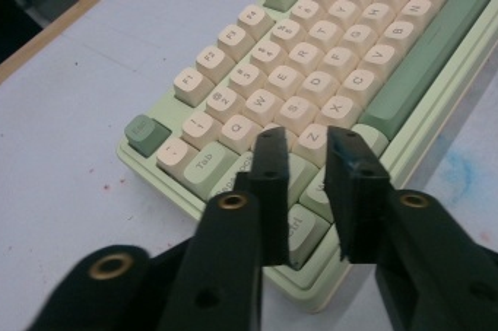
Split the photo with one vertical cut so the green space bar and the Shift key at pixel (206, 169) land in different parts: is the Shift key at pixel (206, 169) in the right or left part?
Left.
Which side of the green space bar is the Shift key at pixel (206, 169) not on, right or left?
Right.
